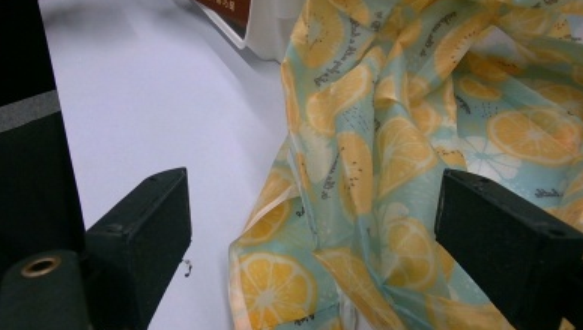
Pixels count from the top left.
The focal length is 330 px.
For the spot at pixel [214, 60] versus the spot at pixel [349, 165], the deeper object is the spot at pixel [214, 60].
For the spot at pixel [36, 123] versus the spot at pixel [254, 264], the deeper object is the spot at pixel [36, 123].
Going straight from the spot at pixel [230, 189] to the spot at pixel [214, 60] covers fifteen centimetres.
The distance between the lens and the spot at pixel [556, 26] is twenty-two centimetres.
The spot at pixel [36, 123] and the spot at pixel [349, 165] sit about thirty-five centimetres from each other.
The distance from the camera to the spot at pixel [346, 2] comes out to twenty centimetres.
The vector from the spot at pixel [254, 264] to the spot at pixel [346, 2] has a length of sixteen centimetres.
